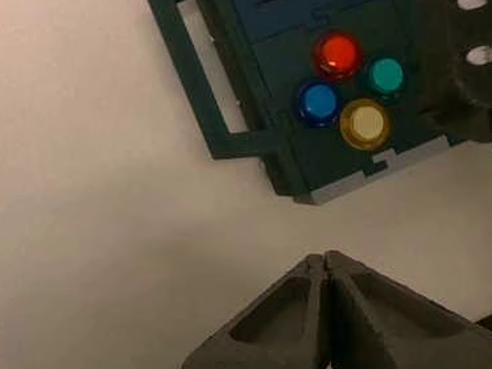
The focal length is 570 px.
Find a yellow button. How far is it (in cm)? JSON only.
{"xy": [364, 119], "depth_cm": 35.8}
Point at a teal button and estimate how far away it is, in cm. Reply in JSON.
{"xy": [388, 73], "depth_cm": 36.0}
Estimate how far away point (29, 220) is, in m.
0.41
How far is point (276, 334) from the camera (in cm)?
9.2
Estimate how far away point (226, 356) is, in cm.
8.4
